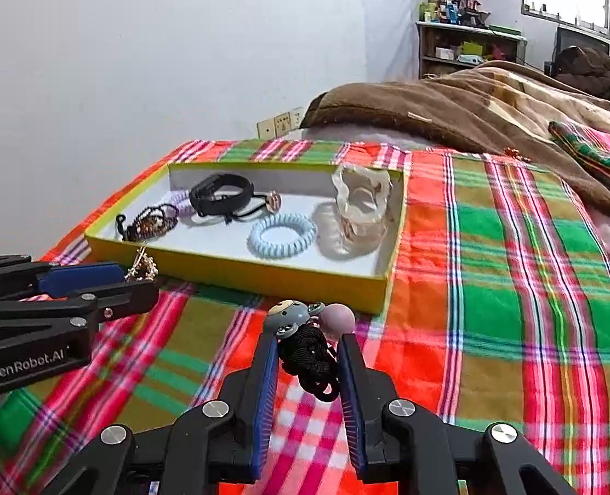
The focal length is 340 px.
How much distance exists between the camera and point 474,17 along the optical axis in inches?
64.78

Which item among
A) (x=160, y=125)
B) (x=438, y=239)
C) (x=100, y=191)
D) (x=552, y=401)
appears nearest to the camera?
(x=552, y=401)

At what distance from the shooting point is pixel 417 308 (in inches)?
8.48

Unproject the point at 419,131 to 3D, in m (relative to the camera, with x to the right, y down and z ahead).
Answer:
(0.176, -0.181, 0.479)

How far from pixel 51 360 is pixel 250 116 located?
4.033 feet

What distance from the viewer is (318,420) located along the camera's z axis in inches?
6.43

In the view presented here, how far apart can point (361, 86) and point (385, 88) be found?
44 millimetres

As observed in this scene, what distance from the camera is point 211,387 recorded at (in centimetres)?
18.3

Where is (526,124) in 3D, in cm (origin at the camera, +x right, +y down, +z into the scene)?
(50.0, -28.4, 60.8)

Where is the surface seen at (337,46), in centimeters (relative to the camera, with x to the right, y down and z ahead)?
(15.5, -95.8, 139.8)

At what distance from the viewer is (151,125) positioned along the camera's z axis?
2.989 feet

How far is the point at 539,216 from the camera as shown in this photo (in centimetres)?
28.6

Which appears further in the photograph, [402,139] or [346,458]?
[402,139]

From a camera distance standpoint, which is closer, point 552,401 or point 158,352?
point 552,401

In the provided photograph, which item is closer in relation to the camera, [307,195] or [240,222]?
[240,222]

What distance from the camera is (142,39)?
2.512 ft

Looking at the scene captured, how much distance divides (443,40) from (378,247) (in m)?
2.41

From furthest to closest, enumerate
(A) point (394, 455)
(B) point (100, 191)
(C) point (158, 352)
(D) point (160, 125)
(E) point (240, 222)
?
1. (D) point (160, 125)
2. (B) point (100, 191)
3. (E) point (240, 222)
4. (C) point (158, 352)
5. (A) point (394, 455)

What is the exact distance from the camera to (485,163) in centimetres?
37.8

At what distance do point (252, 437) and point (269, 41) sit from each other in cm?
134.1

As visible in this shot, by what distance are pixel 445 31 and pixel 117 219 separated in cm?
246.7

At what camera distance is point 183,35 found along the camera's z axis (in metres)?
0.86
